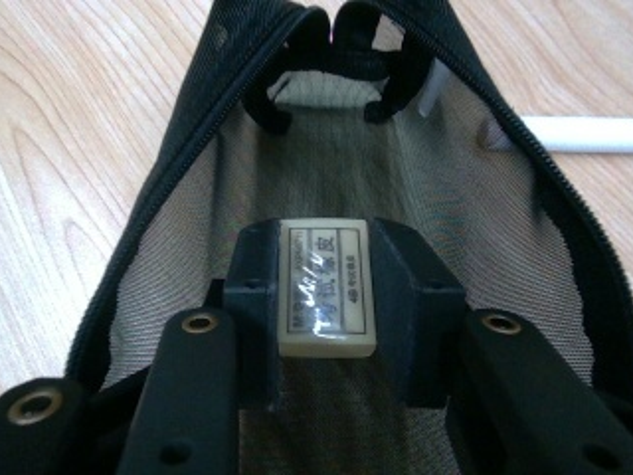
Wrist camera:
| sensor-to-white eraser at (x=329, y=319) distance | 9.2 centimeters. |
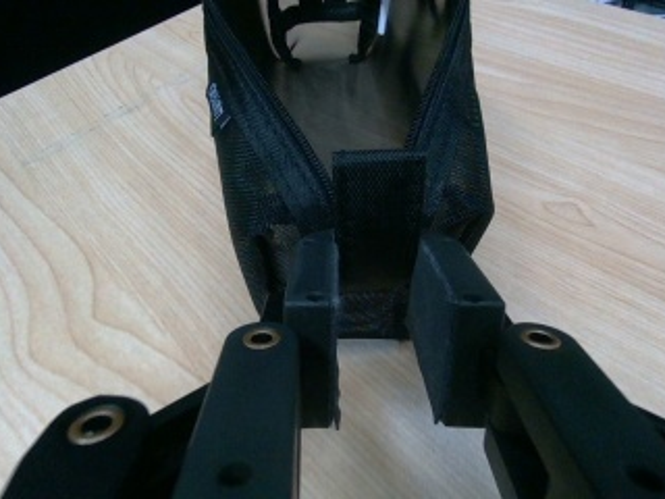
| sensor-to-surface at (x=308, y=364) distance | 7.6 centimeters. |
